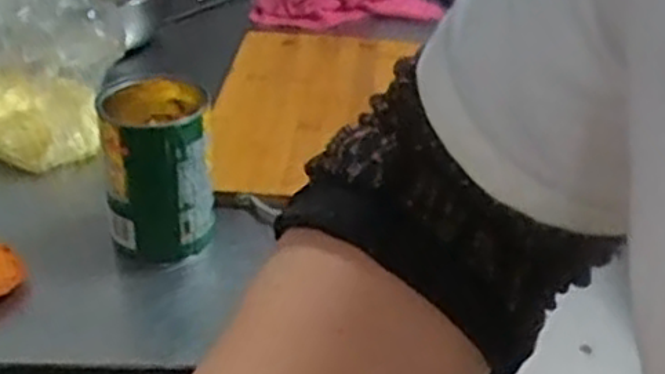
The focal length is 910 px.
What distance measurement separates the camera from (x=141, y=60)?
3.037 feet

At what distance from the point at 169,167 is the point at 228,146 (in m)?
0.151

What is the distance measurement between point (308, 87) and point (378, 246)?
0.512 meters

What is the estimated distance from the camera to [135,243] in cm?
61.4

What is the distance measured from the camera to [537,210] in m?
0.314

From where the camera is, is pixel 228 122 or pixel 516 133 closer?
pixel 516 133

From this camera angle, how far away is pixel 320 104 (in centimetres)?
78.1

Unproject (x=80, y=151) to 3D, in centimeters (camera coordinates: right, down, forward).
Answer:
(-20.2, -3.0, 74.2)

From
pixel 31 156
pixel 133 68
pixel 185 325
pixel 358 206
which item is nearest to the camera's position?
pixel 358 206

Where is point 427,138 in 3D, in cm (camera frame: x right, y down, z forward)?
(3.4, -1.7, 32.4)

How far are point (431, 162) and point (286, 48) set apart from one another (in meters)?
0.579

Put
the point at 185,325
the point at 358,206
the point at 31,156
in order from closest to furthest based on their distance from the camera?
the point at 358,206 → the point at 185,325 → the point at 31,156

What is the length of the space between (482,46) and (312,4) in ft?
2.325

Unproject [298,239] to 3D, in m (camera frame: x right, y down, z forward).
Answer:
(-0.012, 0.018, 0.328)

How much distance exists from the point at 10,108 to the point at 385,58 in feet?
1.070

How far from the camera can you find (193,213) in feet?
2.072

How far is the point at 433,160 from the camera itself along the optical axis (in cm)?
32.1

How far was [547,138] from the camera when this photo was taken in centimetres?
29.1

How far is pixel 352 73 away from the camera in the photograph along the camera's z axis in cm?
82.1

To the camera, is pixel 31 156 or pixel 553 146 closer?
pixel 553 146

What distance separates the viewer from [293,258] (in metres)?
0.319

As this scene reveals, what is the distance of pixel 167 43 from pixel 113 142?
39.1 centimetres

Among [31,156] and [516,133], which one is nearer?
[516,133]
